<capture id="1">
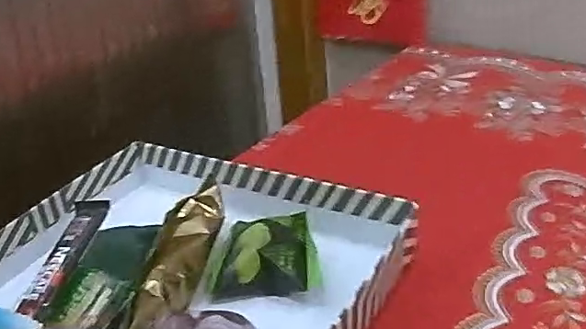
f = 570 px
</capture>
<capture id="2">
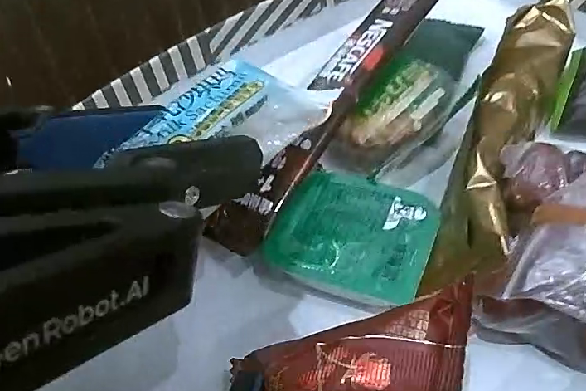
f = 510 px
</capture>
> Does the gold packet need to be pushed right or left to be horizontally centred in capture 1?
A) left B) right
B
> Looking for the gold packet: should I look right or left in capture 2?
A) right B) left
A
